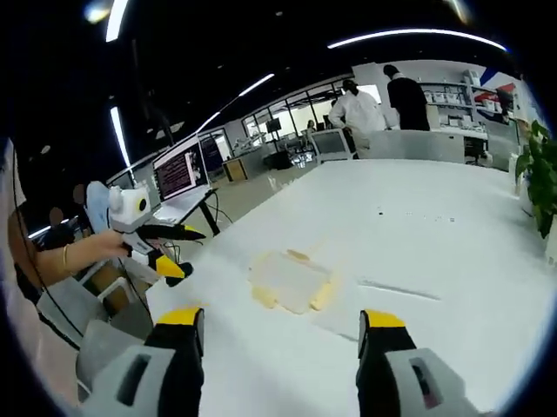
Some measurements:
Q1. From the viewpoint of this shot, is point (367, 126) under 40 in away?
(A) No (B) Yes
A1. (A)

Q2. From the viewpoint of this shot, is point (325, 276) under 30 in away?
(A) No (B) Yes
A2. (B)

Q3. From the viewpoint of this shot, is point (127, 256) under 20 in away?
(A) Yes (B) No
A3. (A)

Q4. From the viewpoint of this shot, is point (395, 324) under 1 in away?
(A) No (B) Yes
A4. (A)

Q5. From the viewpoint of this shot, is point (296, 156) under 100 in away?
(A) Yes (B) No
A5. (B)

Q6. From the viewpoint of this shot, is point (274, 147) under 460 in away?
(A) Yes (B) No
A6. (A)

